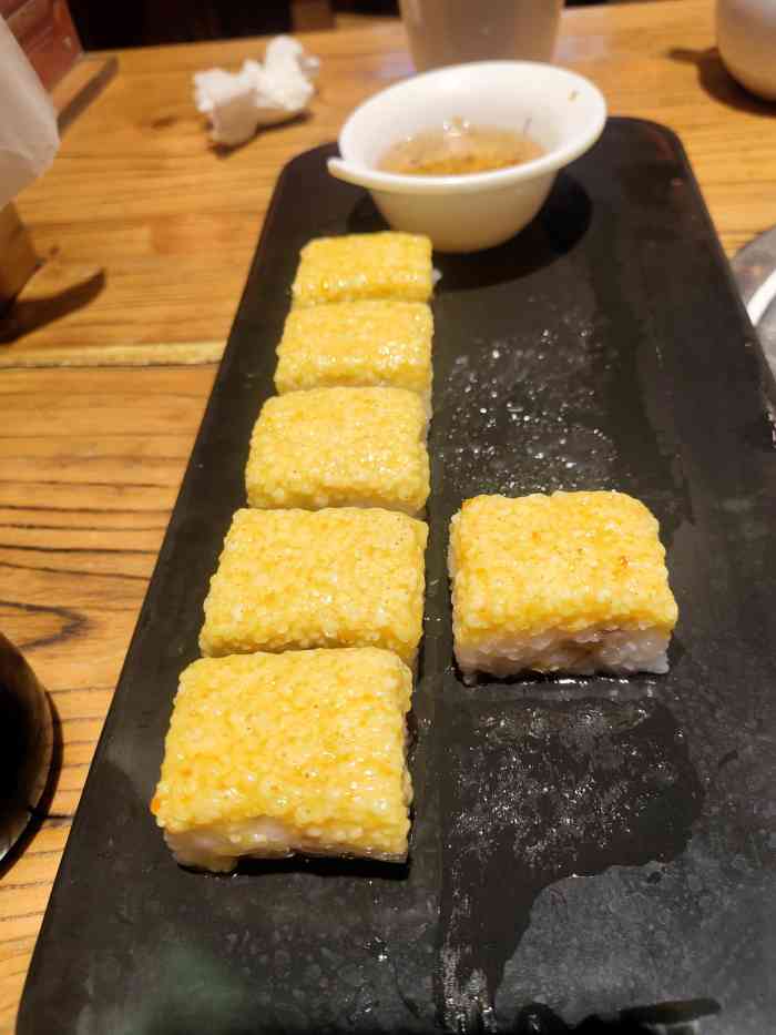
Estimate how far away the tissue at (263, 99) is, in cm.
35.5
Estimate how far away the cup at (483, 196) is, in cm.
25.9
